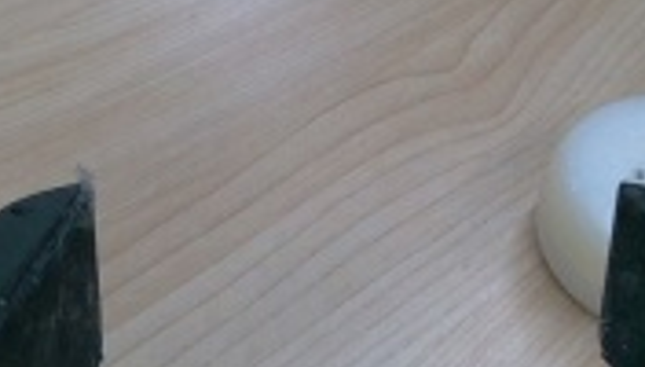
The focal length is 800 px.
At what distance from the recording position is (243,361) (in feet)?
0.719

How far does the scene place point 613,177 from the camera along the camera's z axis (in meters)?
0.216

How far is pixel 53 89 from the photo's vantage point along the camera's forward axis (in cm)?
27.7

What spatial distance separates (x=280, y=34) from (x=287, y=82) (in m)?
0.025

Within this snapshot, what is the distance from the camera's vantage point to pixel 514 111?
0.910 feet

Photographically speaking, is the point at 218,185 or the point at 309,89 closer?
the point at 218,185

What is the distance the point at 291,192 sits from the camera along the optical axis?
0.832ft

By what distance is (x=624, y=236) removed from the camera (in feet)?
0.323

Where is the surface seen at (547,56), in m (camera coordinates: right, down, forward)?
(0.081, -0.046, 0.294)

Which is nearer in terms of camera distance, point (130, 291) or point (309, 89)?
point (130, 291)

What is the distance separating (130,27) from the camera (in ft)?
0.972

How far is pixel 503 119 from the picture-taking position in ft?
0.902

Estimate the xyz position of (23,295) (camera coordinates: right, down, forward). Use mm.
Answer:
(-29, 11, 75)

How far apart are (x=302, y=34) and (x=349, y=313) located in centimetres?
11.6

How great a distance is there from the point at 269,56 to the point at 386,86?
1.74 inches

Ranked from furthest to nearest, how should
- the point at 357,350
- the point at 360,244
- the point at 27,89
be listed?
the point at 27,89 → the point at 360,244 → the point at 357,350

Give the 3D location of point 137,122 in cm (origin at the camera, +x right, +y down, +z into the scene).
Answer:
(-6.4, -2.1, 26.9)

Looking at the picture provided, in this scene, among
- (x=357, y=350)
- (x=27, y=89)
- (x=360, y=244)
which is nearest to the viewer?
(x=357, y=350)

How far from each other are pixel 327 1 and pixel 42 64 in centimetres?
11.0

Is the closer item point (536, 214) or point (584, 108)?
point (536, 214)

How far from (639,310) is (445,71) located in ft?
0.655

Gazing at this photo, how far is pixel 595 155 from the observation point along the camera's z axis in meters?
0.221

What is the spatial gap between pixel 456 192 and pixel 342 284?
0.050 metres
